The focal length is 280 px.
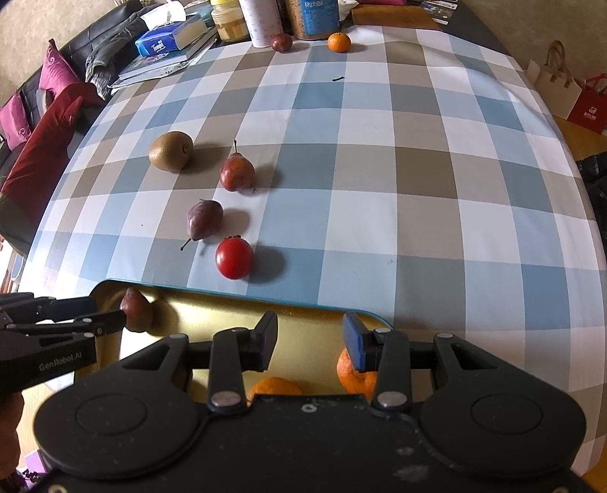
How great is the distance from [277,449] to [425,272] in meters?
0.215

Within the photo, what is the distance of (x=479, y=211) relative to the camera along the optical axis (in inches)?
9.63

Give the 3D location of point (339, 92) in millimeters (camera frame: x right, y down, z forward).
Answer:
(39, -212, 339)

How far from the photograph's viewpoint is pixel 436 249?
237mm

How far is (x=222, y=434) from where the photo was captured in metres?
0.045

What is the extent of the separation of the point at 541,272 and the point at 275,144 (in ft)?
1.055

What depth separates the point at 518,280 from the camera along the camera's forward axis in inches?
8.34

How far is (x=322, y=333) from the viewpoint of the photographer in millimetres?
220

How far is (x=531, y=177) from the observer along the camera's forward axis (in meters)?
0.250

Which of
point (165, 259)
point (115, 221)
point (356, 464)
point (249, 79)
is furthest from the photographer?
point (249, 79)

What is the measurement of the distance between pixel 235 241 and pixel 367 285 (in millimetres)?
117

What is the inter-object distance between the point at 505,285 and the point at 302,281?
0.615 ft

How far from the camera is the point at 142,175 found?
33.3 cm

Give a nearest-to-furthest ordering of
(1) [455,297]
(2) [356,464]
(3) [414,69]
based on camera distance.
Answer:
1. (2) [356,464]
2. (1) [455,297]
3. (3) [414,69]

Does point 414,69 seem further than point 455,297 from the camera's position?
Yes

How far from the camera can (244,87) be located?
0.376 meters

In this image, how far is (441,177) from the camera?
26.6 cm

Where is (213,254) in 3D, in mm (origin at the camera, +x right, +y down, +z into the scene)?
(-95, 5, 266)

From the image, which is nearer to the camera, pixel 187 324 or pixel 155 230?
pixel 187 324

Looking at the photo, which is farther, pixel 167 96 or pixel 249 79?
pixel 167 96

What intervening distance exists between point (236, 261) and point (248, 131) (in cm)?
18.9

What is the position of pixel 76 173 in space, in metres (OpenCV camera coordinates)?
(-0.442, -0.144, 0.382)

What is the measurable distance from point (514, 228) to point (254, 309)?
0.262 meters
